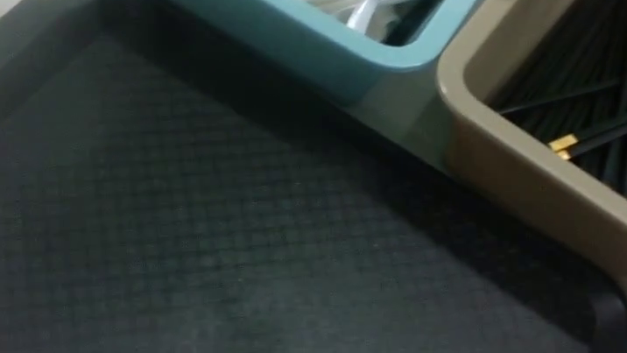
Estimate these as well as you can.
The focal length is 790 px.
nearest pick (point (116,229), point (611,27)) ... point (116,229)
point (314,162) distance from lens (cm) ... 50
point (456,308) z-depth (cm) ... 47
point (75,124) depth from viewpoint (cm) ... 48
